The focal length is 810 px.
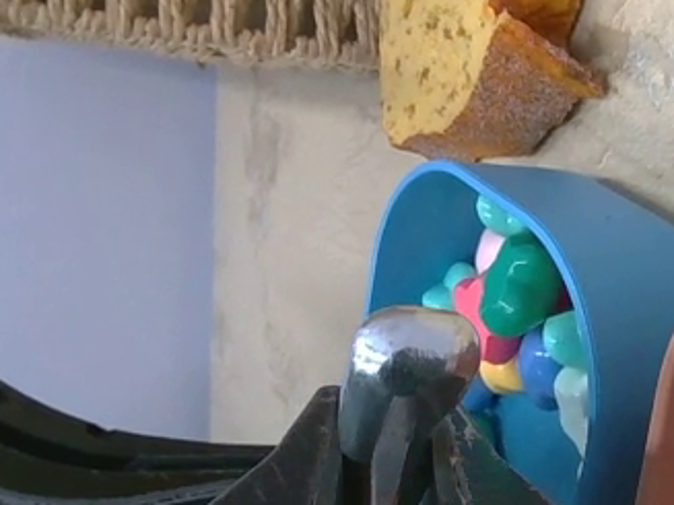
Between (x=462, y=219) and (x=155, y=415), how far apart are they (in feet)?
1.782

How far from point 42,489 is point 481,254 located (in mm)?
132

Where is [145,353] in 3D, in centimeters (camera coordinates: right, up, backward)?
(-15.9, -8.5, -68.7)

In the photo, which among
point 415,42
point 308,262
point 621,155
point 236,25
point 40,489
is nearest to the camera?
point 621,155

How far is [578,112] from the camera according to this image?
0.209m

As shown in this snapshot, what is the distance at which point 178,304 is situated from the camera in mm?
686

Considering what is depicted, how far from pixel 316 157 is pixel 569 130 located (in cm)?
21.3

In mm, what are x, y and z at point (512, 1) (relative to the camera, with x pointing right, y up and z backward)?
(44, 62, -203)

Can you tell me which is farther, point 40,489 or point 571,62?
point 40,489

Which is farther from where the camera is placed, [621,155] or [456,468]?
[621,155]

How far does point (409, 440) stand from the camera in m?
0.099

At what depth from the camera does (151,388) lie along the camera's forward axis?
2.287ft

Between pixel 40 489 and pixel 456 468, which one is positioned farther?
pixel 40 489

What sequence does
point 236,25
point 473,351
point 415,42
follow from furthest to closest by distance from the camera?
point 236,25, point 415,42, point 473,351

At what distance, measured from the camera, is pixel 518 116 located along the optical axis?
0.693 feet

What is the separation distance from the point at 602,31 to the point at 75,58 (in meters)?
0.503

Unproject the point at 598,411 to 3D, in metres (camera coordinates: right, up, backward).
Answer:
(0.045, -0.027, -0.134)

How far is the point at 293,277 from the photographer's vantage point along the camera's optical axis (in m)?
0.451

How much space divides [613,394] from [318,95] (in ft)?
0.973

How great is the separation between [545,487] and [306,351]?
234 millimetres

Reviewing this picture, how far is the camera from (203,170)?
2.189 ft

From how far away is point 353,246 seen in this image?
0.365m

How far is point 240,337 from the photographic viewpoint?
0.577m
